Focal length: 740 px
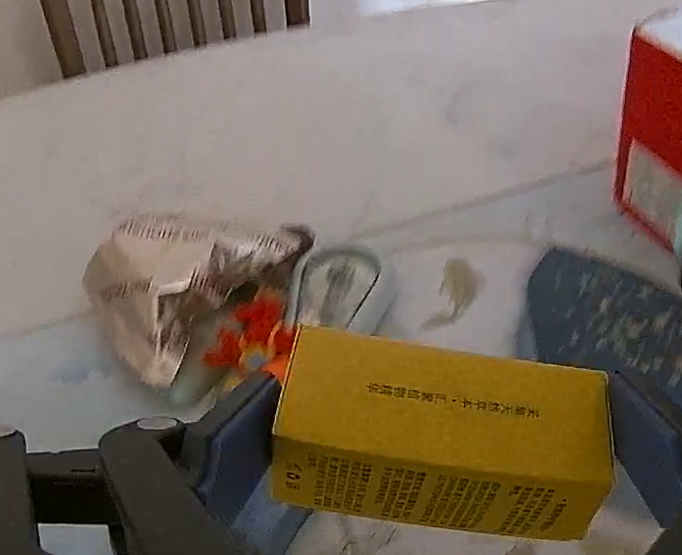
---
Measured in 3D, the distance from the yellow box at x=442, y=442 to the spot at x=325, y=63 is 473 millimetres.
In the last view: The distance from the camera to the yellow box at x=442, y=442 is 139 millimetres.
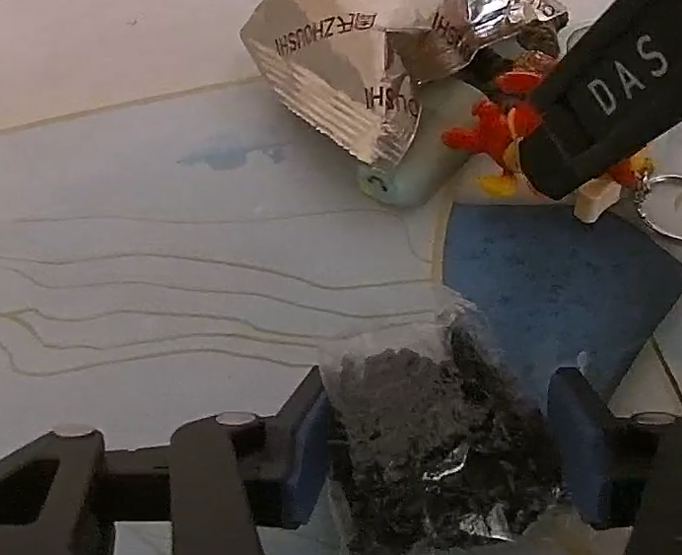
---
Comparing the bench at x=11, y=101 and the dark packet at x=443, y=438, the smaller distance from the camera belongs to the dark packet.
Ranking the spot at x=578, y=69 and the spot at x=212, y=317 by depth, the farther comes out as the spot at x=212, y=317.
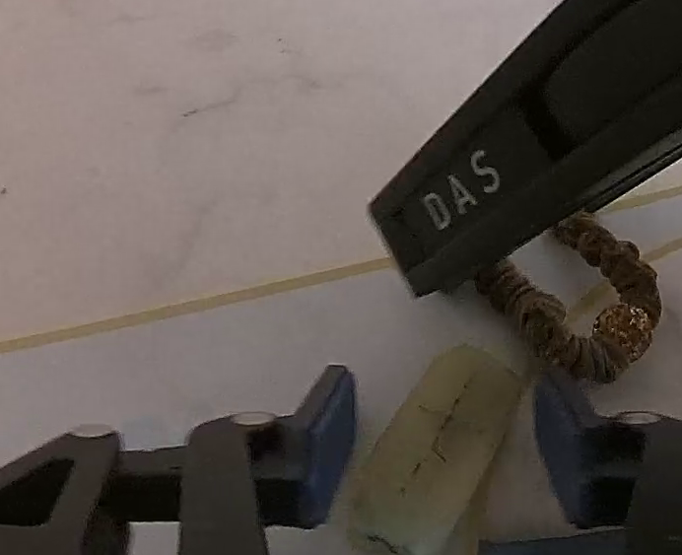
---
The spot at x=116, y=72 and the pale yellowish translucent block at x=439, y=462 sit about 192 millimetres from each other.
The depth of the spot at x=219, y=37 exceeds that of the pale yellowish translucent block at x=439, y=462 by 131 millimetres.
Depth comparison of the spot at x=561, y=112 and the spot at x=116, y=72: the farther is the spot at x=116, y=72.
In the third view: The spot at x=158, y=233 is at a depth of 209 millimetres.
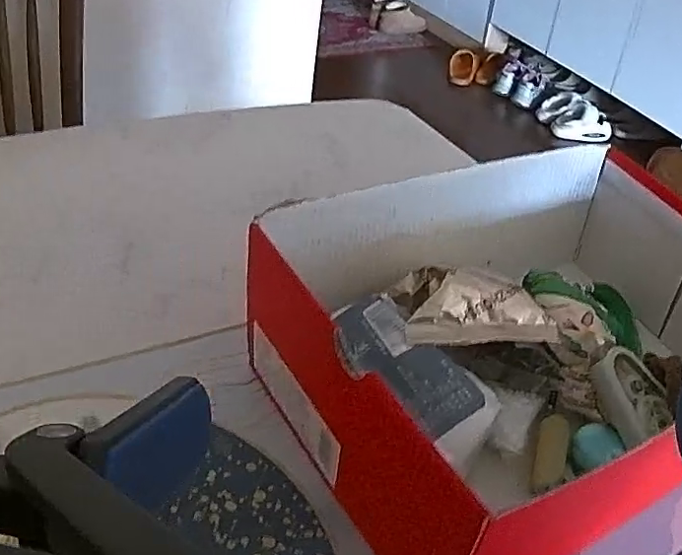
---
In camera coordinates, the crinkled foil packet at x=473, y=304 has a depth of 405 millimetres.
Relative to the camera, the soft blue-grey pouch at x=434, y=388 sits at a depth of 380 millimetres.
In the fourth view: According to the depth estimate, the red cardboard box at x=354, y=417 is 335 millimetres from the camera.
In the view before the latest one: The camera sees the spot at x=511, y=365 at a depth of 179 millimetres.
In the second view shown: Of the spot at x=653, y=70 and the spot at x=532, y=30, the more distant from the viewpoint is the spot at x=532, y=30.
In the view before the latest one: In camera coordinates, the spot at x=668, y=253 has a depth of 204 millimetres.
